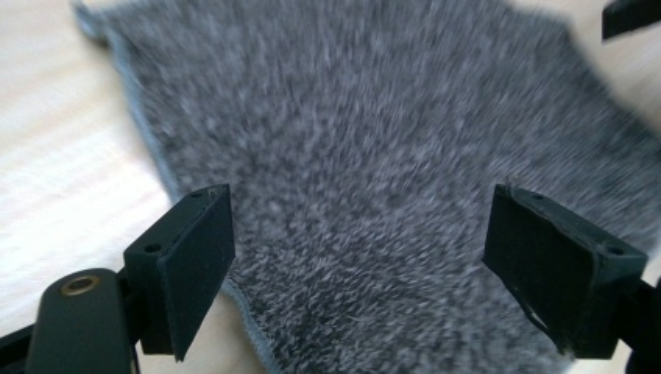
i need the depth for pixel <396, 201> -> 0.151 metres
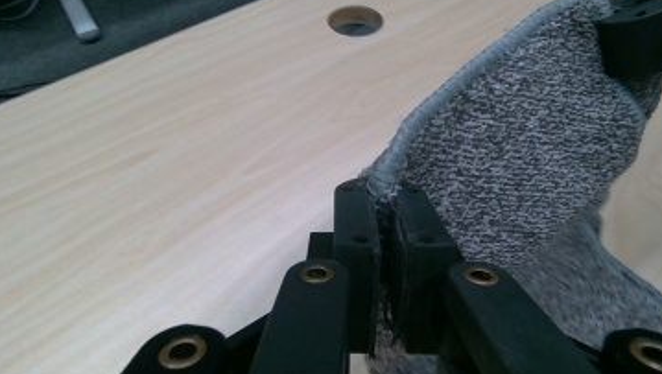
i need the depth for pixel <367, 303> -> 0.079 metres
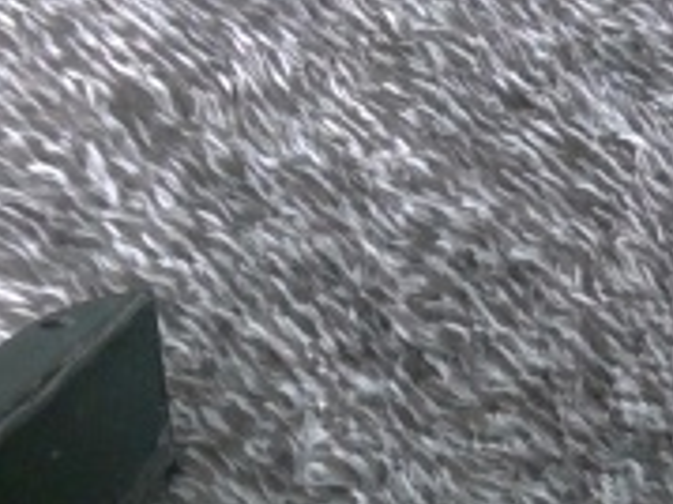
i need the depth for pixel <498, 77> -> 0.105 metres
